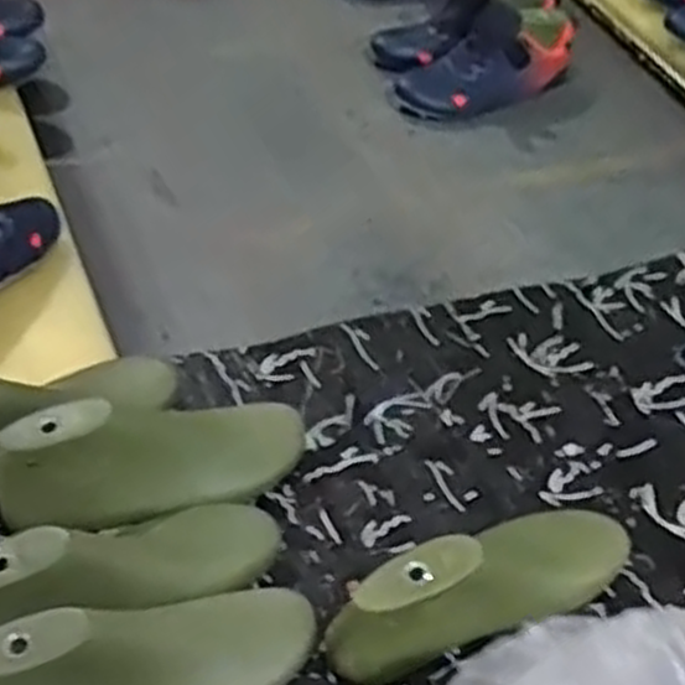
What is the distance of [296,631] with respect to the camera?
60.6 cm

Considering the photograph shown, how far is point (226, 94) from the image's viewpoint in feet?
4.001

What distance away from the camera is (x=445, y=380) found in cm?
82.5

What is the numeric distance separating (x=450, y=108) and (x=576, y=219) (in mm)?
211

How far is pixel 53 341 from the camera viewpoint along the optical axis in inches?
35.36

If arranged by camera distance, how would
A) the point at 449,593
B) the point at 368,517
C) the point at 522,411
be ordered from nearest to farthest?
1. the point at 449,593
2. the point at 368,517
3. the point at 522,411

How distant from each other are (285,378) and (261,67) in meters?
0.553

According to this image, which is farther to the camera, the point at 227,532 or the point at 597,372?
the point at 597,372

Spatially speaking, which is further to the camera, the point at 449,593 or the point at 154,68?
the point at 154,68

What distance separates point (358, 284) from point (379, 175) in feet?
0.528

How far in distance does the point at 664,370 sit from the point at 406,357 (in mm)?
219

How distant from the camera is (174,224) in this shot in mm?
1083

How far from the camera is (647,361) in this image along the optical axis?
874 mm

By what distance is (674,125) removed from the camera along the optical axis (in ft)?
4.286

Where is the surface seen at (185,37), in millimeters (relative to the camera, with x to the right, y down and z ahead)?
(-188, -352, 1248)

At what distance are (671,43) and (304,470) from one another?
0.831 metres

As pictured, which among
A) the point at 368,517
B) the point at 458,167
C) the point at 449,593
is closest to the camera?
the point at 449,593

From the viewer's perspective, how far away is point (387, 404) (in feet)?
2.617

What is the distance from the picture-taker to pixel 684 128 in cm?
131.2

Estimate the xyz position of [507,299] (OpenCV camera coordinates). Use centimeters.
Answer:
(14.4, -3.5, 90.8)

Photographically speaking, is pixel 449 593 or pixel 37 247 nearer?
pixel 449 593

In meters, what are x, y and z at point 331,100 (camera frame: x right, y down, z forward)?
(-0.015, -0.272, 1.222)

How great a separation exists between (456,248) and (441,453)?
334 millimetres
